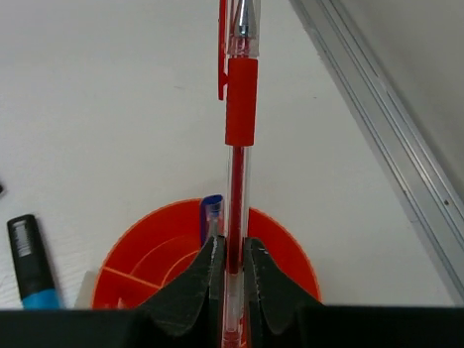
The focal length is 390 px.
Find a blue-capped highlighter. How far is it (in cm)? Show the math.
Location: (35, 282)
Edge pixels: (15, 269), (46, 260)
Apparent span = sqrt((46 - 15)^2 + (269 - 260)^2) = 32 px
Actual span: about 2.5 cm
Depth = focal length * actual span / apparent span = 390 * 2.5 / 32 = 30.5 cm
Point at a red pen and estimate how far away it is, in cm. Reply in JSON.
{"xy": [240, 22], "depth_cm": 12.5}
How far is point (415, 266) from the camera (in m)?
0.374
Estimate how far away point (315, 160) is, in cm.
41.0
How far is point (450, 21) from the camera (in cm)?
42.1
